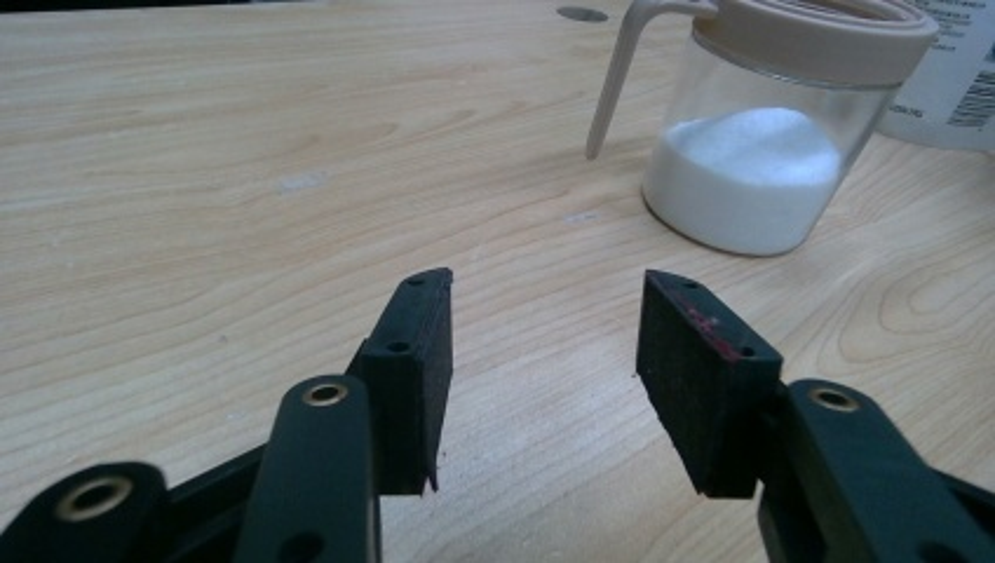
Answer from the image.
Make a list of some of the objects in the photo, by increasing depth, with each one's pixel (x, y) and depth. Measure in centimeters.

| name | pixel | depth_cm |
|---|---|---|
| clear jar with handle | [775, 102] | 18.0 |
| white labeled container | [949, 99] | 31.3 |

